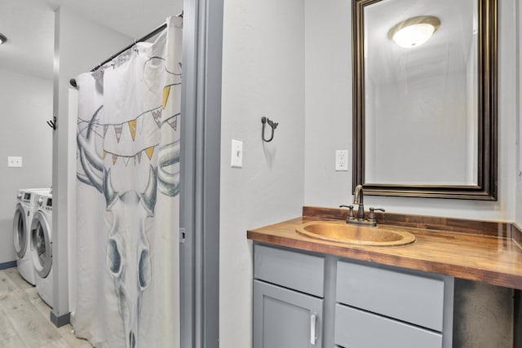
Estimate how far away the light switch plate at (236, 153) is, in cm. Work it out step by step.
Edge pixels: (237, 139), (236, 167)
Real size ≈ 12.3 cm
Apparent size = √((237 - 236)² + (167 - 139)²) = 28 px
Focal length ≈ 240 px
Depth = focal length × real size / apparent size = 240 × 12.3 / 28 = 105.4 cm
